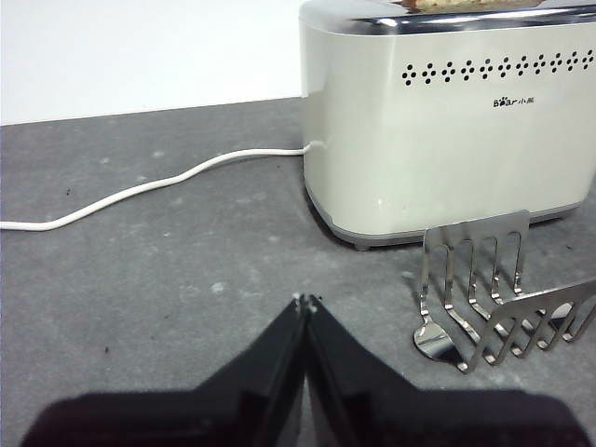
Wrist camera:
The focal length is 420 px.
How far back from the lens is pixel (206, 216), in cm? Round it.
Roughly 42cm

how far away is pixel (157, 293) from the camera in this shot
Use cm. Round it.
Roughly 32cm

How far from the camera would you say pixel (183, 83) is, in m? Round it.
Roughly 0.70m

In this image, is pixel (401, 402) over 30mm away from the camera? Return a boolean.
True

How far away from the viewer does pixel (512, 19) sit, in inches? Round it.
Roughly 10in

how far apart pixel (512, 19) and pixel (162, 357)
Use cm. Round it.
Roughly 31cm

